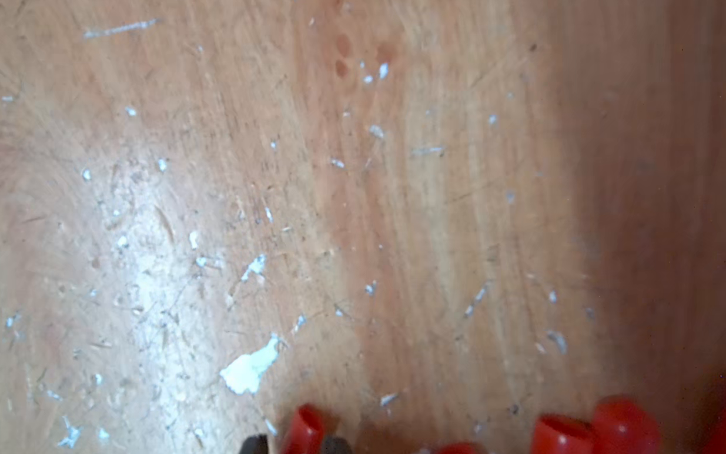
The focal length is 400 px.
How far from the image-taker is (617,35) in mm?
103

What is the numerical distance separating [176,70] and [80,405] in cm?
9.2

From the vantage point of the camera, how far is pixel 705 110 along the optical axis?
0.338ft

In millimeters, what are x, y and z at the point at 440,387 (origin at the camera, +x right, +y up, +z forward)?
(19, -38, 102)

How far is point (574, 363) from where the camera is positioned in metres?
0.102

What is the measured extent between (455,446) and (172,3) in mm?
131

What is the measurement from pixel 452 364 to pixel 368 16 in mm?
84

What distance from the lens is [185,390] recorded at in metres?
0.102

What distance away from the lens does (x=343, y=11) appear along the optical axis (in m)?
0.103

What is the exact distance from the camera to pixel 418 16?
10.3 cm

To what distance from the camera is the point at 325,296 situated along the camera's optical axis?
10.2 cm

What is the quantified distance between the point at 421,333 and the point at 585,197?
4.9 cm

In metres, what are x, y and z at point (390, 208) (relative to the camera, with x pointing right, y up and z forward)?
(0.006, 0.004, 0.102)

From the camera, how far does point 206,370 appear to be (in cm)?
10.2

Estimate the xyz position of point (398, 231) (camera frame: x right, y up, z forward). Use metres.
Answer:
(0.008, -0.001, 0.102)

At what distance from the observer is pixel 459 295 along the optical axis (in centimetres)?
10.2

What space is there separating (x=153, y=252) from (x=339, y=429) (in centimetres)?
6.7

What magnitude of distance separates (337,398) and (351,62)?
81mm
